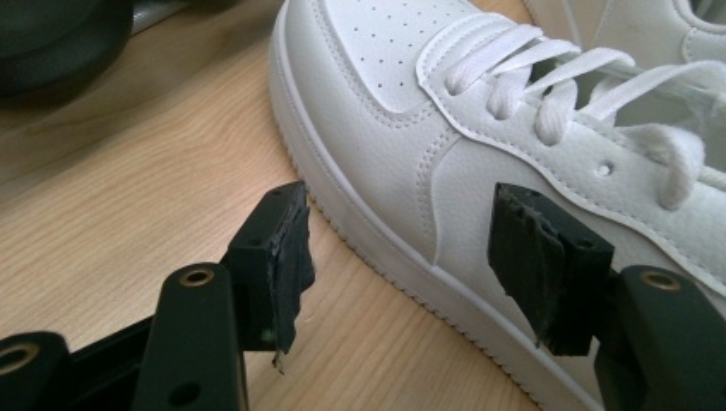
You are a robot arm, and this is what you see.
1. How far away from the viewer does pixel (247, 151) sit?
17 centimeters.
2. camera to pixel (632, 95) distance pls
11 centimeters.
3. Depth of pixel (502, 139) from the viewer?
11 centimeters.
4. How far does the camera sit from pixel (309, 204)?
16 centimeters.
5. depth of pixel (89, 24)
13 centimeters.
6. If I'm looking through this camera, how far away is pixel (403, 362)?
15 centimeters.
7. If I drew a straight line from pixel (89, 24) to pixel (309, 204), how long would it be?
10 centimeters.
